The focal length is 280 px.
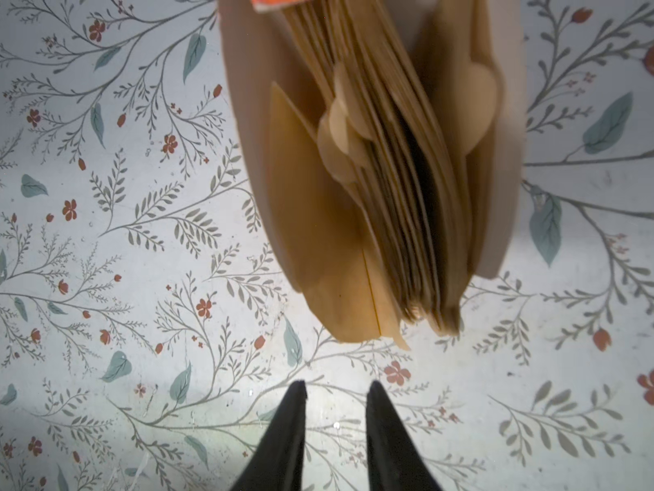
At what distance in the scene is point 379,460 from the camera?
0.078 meters

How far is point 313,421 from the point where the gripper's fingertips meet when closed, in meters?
0.108

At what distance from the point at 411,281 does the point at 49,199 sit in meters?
0.301

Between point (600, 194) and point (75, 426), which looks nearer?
point (600, 194)

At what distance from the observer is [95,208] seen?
0.225 metres

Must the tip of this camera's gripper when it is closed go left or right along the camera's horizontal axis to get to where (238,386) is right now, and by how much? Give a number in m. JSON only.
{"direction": "left", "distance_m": 0.064}

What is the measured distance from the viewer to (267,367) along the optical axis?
0.192 metres

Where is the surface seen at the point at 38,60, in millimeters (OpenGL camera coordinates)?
(-238, 144, -233)

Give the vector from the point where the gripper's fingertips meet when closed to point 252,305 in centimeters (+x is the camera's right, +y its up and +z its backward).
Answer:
(-5.3, 1.0, -9.7)

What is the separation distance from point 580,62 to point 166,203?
0.265 m

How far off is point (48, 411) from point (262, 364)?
0.214 metres

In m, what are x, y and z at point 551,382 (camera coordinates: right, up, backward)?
(0.122, -0.069, -0.146)

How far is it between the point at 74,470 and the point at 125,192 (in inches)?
9.00

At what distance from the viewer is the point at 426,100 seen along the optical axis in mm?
64

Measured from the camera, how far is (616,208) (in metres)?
0.134

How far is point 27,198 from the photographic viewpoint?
245mm

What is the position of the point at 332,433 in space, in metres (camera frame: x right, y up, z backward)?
(0.004, -0.114, -0.182)

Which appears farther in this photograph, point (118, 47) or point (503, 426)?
point (118, 47)

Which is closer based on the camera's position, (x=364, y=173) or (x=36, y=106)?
(x=364, y=173)

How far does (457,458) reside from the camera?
0.161 m

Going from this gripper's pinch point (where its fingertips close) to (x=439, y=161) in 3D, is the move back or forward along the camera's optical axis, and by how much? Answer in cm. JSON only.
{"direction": "back", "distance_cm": 2.7}

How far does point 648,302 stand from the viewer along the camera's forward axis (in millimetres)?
133

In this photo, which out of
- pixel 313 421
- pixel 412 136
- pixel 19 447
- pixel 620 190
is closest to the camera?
pixel 412 136

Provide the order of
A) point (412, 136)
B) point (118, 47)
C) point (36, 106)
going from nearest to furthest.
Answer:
point (412, 136) → point (118, 47) → point (36, 106)

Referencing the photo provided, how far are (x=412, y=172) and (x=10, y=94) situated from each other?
0.355 m

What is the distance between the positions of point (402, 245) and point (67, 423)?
12.78 inches

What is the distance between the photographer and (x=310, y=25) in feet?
0.205
